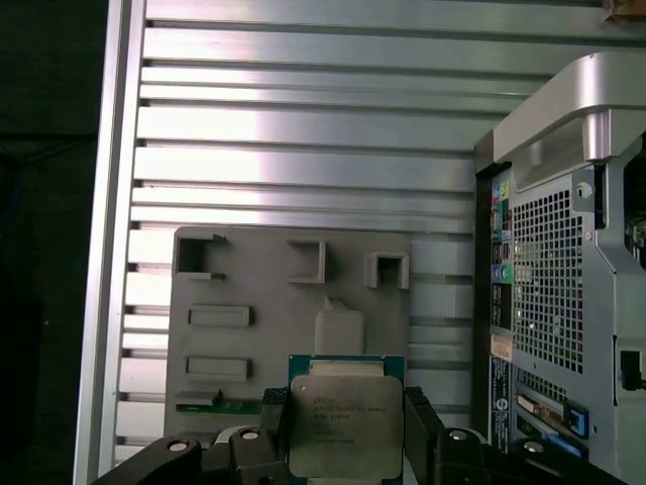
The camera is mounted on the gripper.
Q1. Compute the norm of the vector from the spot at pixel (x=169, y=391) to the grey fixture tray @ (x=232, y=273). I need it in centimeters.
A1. It comes to 12.1 cm.

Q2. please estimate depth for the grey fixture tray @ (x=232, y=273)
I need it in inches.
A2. That's 14.5 in.

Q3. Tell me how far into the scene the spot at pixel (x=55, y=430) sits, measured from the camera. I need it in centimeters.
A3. Approximately 117.4 cm.

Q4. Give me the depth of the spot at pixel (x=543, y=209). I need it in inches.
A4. Roughly 10.9 in from the viewpoint.

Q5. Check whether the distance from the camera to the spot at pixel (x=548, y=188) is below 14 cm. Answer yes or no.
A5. No

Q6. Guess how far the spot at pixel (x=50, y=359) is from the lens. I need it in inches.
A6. Around 46.6 in.

